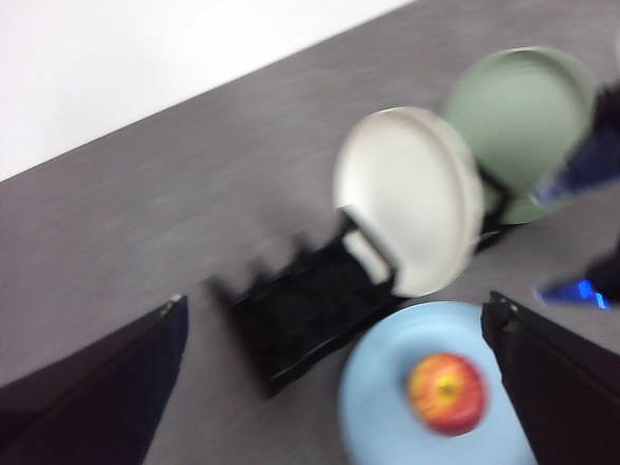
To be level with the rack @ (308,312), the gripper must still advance 35.2 centimetres.
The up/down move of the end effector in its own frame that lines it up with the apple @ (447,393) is 23.1 centimetres down.
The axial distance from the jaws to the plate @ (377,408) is 27.1 centimetres.
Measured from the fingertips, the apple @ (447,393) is 34.1 centimetres away.
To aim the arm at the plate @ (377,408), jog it 4.1 centimetres right and 28.5 centimetres down.
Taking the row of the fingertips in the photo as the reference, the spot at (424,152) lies above it.
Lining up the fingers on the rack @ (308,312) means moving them 3.2 centimetres left and 22.3 centimetres down.
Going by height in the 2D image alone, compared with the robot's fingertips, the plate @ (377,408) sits lower.
